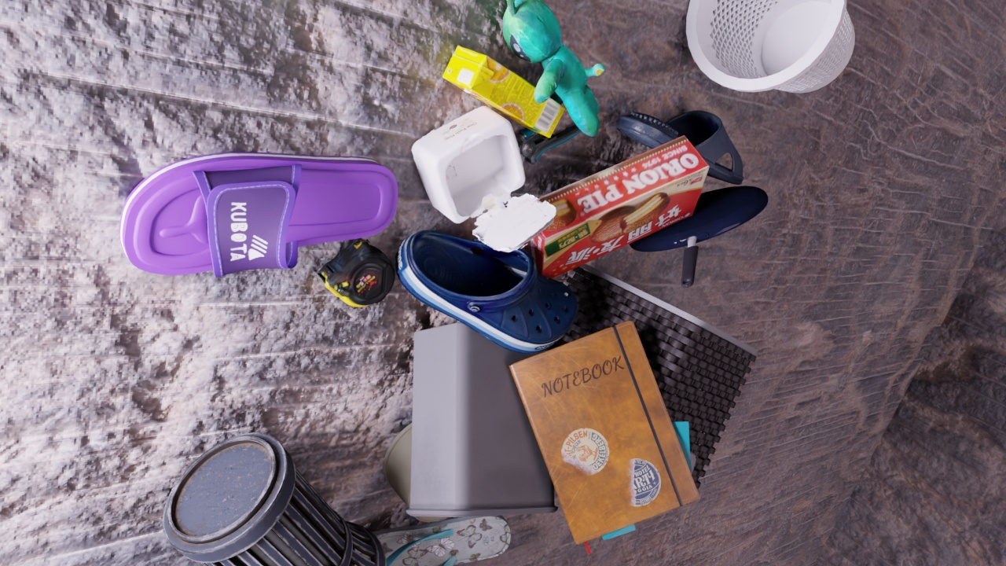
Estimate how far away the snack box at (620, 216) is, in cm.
92.5
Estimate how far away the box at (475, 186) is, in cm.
78.9
